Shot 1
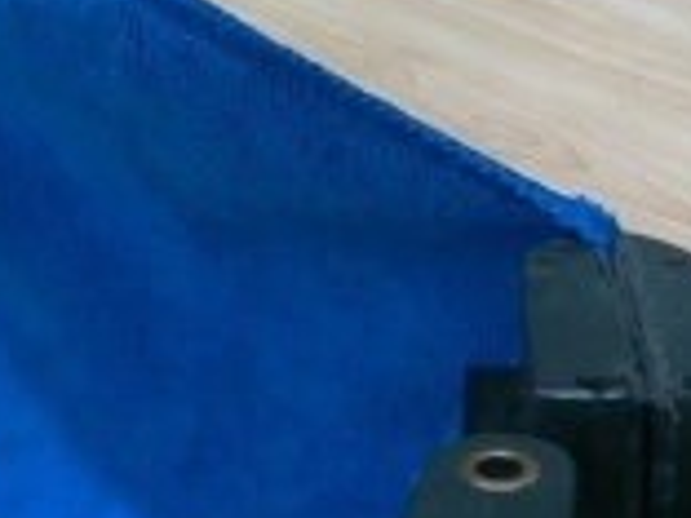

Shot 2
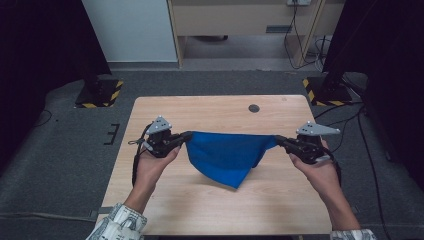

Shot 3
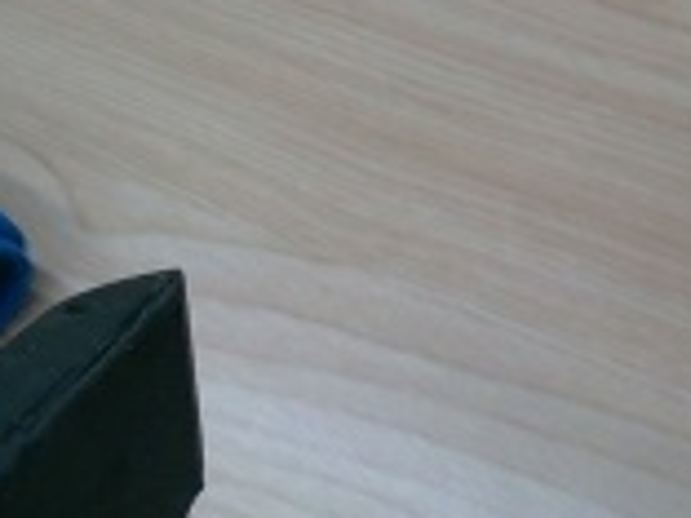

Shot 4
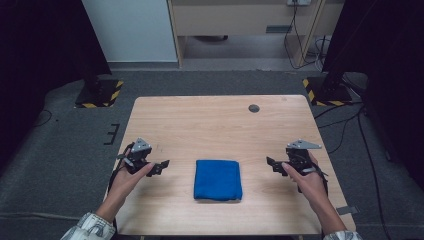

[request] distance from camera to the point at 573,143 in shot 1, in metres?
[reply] 0.404 m.
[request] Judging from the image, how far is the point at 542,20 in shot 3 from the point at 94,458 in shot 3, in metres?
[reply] 0.175 m.
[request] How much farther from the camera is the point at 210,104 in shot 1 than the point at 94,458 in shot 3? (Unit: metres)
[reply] 0.102 m.
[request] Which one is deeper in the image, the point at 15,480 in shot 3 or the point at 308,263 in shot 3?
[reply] The point at 308,263 in shot 3.
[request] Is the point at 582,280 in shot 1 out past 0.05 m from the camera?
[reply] Yep.
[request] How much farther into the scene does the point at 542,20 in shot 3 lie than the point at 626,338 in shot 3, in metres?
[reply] 0.053 m.
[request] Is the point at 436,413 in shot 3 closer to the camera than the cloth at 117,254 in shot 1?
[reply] Yep.
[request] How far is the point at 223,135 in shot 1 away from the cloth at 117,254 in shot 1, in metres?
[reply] 0.050 m.
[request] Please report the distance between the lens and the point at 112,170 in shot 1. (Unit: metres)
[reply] 0.209 m.
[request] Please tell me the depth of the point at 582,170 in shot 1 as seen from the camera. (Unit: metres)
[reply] 0.391 m.
